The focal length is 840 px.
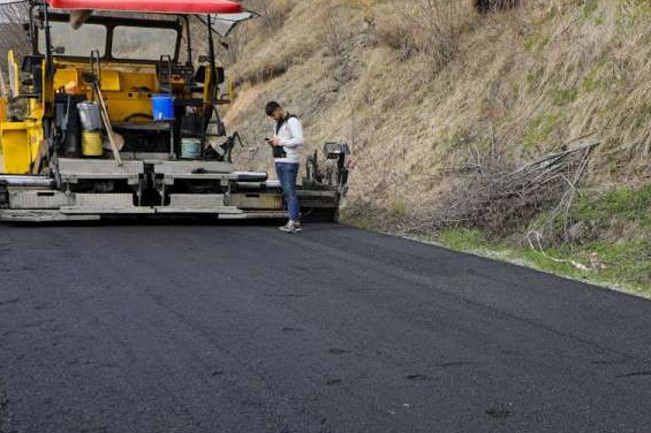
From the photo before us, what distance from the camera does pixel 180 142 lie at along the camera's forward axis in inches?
491

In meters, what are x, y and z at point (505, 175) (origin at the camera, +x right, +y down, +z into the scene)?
(2.40, -0.54, 11.10)

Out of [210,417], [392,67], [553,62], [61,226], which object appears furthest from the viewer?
[392,67]

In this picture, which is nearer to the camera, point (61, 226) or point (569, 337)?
point (569, 337)

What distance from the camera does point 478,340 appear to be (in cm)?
542

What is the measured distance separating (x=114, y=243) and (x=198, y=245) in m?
0.89

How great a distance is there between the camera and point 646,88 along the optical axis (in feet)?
36.4

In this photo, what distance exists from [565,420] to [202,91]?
969 cm

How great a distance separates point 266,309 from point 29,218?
5.78 metres

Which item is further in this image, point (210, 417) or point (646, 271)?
point (646, 271)

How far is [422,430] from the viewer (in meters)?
3.85

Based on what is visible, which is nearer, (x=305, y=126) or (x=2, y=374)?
(x=2, y=374)

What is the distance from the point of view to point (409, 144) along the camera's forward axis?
15077 mm

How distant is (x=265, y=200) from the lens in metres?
12.1

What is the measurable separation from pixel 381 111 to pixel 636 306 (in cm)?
1149

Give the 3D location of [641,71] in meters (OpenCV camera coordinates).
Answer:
(4.38, -2.01, 11.47)

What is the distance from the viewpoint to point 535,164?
10871 millimetres

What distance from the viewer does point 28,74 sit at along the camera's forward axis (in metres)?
12.0

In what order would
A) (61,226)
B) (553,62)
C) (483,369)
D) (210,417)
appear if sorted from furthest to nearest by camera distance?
(553,62) → (61,226) → (483,369) → (210,417)

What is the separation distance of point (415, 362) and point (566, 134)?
24.9 feet

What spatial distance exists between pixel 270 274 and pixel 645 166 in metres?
5.13

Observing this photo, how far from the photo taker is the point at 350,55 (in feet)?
69.6

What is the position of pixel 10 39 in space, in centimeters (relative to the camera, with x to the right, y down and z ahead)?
(-628, -351, 1829)
